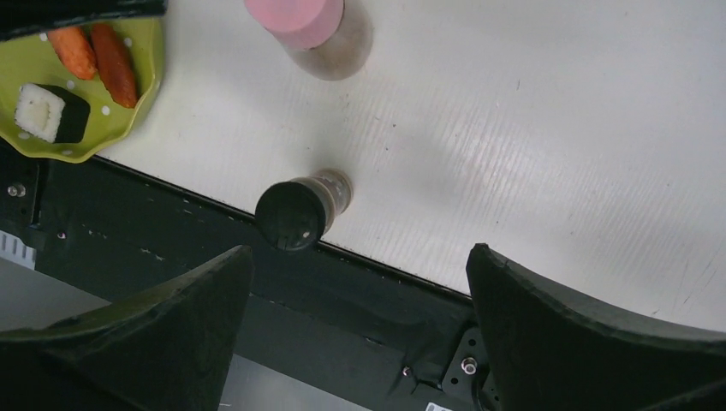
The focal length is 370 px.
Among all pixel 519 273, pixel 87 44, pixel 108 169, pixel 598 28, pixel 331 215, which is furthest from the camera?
pixel 108 169

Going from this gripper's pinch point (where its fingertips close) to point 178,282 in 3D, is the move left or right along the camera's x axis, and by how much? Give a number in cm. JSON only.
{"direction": "left", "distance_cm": 5.1}

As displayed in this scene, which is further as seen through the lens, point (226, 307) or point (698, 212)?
point (698, 212)

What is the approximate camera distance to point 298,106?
299mm

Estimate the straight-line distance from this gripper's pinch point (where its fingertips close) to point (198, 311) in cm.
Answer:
6.7

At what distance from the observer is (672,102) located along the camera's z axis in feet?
0.855

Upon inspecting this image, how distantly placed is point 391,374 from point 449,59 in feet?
0.886

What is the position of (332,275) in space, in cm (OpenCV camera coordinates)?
(-2.7, 5.8, 32.3)

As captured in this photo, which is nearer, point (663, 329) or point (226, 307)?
point (663, 329)

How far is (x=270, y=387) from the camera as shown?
0.352 meters

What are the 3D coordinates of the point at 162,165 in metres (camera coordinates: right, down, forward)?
(-0.179, -0.038, 0.326)

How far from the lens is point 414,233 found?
0.305m

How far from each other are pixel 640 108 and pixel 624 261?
0.116 m

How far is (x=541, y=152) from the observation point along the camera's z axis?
0.917ft

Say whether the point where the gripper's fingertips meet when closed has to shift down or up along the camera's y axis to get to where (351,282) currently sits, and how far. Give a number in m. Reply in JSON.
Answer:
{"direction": "down", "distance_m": 0.046}

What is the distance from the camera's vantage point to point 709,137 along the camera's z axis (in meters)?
0.261

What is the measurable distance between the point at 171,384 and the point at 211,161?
0.855 ft

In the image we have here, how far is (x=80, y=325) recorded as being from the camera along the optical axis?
0.071 m

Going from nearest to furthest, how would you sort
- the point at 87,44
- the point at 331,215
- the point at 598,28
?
the point at 331,215 < the point at 598,28 < the point at 87,44

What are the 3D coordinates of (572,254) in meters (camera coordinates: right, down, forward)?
(0.165, 0.036, 0.290)

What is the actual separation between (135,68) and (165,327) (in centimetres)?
29.7

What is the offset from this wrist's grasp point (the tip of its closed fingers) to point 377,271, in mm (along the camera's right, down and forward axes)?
(13, 36, 168)

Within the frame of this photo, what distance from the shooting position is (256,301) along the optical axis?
33.8 cm

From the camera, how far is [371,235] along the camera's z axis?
1.019ft

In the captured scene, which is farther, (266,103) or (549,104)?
(266,103)

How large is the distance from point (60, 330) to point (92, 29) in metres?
0.318

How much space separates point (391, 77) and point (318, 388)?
0.283 meters
